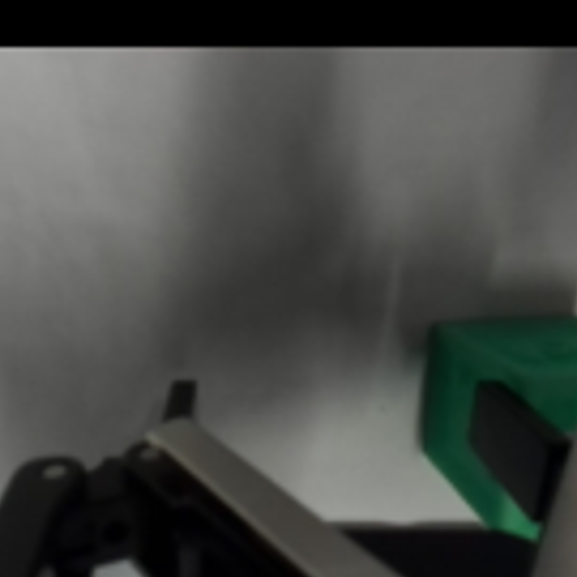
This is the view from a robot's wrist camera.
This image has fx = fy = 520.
How far apart, point to point, are the spot at (472, 164) and the green block at (553, 399)? Answer in centimetres. No need to be exact.
8 centimeters
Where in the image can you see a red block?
I'd need a view that shows the red block, and this one doesn't.
